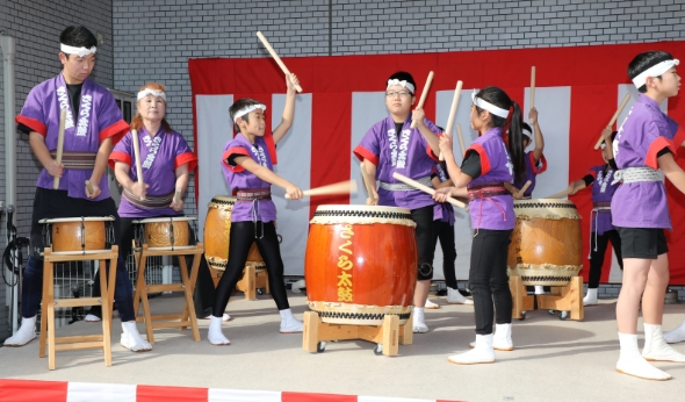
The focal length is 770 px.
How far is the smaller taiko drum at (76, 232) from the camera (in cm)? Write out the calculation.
Edge pixels: (45, 236), (114, 233)
True size ≈ 30.0 cm
Size in pixels = √((114 - 45)² + (236 - 233)²) = 69 px
Depth = focal length × true size / size in pixels = 770 × 30.0 / 69 = 334.8 cm
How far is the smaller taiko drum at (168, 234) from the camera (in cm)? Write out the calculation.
Edge pixels: (138, 234), (194, 232)
True size ≈ 27.9 cm
Size in pixels = √((194 - 138)² + (234 - 232)²) = 56 px
Depth = focal length × true size / size in pixels = 770 × 27.9 / 56 = 383.6 cm
